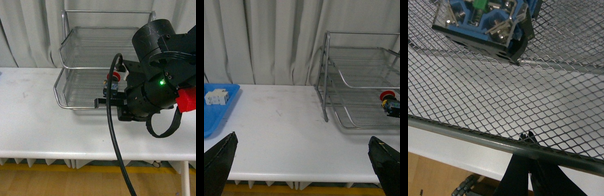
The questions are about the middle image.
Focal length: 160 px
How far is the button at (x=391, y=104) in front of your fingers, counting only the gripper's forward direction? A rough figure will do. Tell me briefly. 0.26 meters in the pointing direction.
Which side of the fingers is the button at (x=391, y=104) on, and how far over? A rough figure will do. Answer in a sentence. My estimate is 0.25 meters right.
